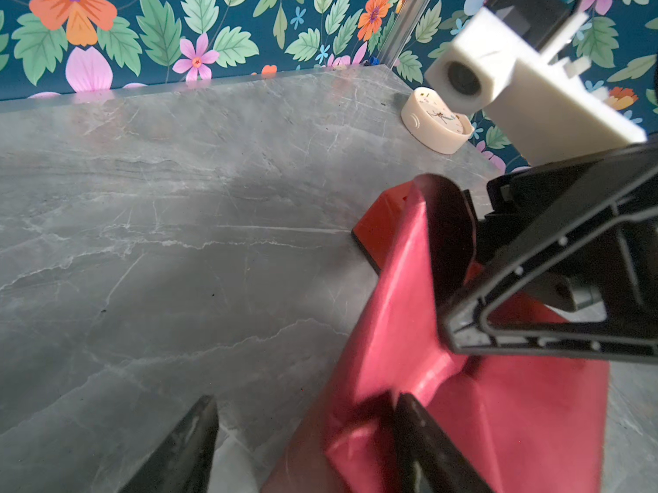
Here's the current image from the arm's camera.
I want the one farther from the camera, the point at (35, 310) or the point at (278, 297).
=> point at (278, 297)
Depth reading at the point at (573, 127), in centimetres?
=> 13.6
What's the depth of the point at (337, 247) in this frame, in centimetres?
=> 30.6
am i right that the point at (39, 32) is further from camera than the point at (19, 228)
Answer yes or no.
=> yes
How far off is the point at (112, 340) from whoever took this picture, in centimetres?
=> 18.0
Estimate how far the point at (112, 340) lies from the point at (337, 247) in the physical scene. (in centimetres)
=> 20.2
